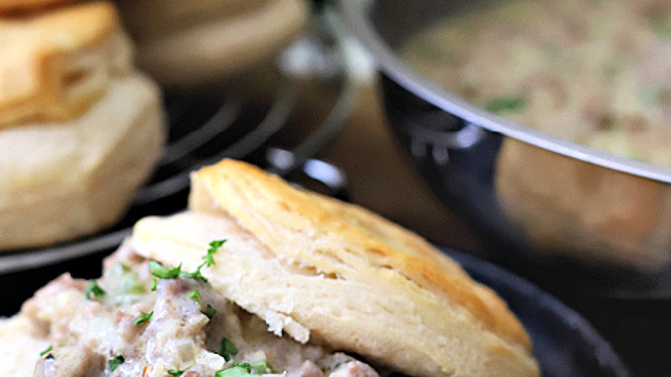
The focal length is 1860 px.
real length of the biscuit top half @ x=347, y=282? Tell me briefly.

I'd put the biscuit top half @ x=347, y=282 at 74 millimetres.

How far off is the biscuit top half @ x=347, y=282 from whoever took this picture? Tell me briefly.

319 millimetres, roughly.

